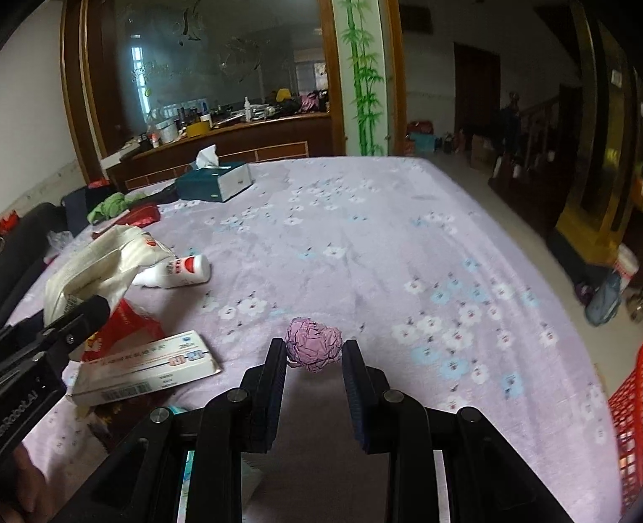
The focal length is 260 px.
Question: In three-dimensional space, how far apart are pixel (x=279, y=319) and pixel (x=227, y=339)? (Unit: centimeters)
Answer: 4.7

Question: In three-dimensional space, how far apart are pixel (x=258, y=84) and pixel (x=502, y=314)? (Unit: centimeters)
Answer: 117.2

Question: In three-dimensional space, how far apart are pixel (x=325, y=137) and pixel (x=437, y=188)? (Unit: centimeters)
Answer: 66.6

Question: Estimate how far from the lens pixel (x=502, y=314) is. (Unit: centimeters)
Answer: 18.8

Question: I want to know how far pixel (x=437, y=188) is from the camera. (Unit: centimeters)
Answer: 42.6

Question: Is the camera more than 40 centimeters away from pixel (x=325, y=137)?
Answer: Yes.

